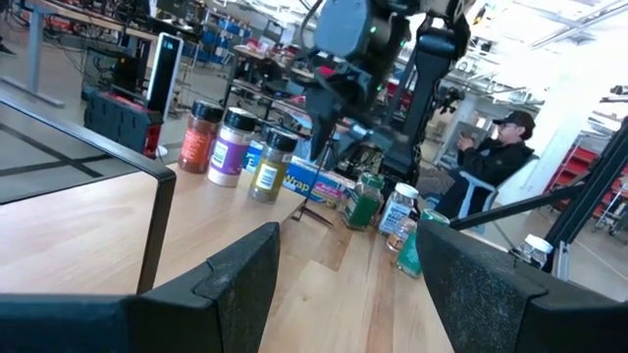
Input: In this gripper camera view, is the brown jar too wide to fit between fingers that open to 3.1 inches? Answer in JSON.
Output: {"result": false}
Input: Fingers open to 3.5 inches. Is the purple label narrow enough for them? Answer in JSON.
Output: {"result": true}
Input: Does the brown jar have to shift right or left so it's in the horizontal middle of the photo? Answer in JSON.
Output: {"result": "right"}
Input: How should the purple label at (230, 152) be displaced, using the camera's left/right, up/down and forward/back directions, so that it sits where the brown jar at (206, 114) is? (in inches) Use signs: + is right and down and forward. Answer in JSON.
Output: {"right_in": -1.3, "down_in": -2.1, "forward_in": -0.2}
